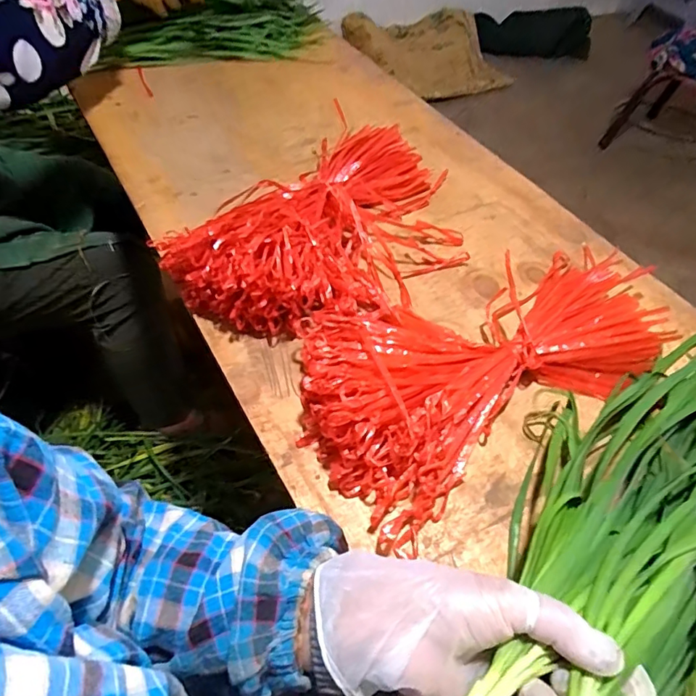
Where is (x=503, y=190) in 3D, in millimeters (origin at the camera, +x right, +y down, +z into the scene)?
(202, -205, 645)

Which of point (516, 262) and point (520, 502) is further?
point (516, 262)

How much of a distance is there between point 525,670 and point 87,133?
1265 mm

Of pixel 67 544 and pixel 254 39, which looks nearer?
pixel 67 544

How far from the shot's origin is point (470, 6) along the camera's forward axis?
2.338 m

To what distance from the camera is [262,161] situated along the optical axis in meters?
0.657

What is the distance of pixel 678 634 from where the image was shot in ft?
1.021

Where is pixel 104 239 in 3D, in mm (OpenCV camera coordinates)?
(-377, -168, 769)

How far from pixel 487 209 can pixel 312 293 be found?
0.938 feet

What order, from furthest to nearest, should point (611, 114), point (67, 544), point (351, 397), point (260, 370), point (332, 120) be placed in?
point (611, 114) → point (332, 120) → point (260, 370) → point (351, 397) → point (67, 544)

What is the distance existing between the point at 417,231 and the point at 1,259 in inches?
22.20

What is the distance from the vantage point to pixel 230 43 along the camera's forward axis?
2.802 feet

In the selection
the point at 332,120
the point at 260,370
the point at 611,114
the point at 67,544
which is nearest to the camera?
the point at 67,544

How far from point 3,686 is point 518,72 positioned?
249.8 centimetres

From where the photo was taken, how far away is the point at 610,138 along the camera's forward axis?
174.1cm

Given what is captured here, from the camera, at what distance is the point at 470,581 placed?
0.258 metres

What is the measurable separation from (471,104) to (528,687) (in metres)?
2.148

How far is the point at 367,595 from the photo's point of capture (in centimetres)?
26.1

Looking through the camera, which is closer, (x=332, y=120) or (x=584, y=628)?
(x=584, y=628)

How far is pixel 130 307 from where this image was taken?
0.805 meters

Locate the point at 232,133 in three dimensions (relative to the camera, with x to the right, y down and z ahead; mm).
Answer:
(-161, -299, 693)

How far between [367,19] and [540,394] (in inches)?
87.72

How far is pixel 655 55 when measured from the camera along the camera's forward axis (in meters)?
1.618
